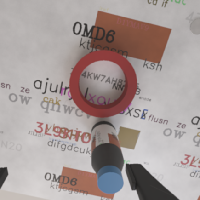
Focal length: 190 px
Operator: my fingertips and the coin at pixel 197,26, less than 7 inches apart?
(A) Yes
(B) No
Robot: (B)
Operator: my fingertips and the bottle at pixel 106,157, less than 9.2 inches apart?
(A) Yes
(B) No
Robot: (A)
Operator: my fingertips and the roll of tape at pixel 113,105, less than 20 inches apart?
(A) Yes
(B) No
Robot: (A)
